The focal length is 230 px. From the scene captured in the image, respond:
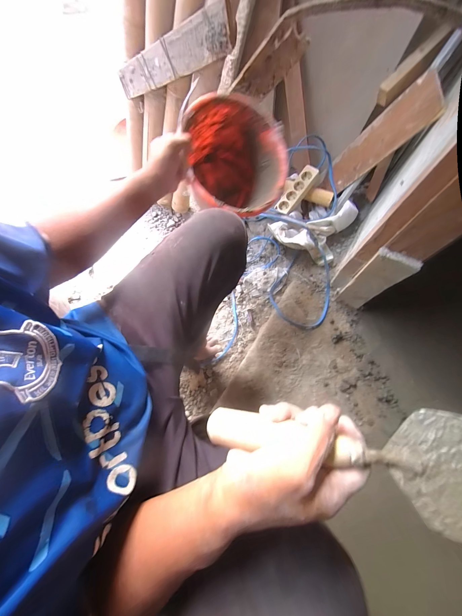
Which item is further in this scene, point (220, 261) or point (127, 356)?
point (220, 261)

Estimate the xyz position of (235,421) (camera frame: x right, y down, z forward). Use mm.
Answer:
(5, 115, 239)

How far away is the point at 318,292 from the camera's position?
835mm

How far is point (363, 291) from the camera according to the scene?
697 mm

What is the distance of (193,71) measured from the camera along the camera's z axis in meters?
0.59

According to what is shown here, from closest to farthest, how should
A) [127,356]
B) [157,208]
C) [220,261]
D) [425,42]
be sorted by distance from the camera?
[127,356]
[220,261]
[425,42]
[157,208]

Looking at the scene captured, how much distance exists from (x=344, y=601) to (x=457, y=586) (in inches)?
29.12

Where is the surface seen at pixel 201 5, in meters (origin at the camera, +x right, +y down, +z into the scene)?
(-0.062, -0.644, 0.500)

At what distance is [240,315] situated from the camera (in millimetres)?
881

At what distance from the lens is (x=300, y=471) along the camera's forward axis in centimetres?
17.6

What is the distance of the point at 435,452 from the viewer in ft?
0.65

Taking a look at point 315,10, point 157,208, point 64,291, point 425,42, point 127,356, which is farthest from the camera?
point 157,208

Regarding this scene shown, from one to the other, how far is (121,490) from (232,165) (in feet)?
2.39

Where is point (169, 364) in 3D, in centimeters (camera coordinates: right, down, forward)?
(-10.5, 9.8, 40.4)

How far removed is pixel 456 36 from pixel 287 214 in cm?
53.4

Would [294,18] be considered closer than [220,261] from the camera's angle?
No

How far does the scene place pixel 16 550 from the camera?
0.16m

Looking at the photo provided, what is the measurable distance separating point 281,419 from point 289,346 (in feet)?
1.87

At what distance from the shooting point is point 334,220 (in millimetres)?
792

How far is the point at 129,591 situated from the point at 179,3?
0.96 meters

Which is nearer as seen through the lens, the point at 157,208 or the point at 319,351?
the point at 319,351

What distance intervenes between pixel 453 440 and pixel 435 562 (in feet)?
2.57

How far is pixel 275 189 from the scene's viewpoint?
532mm
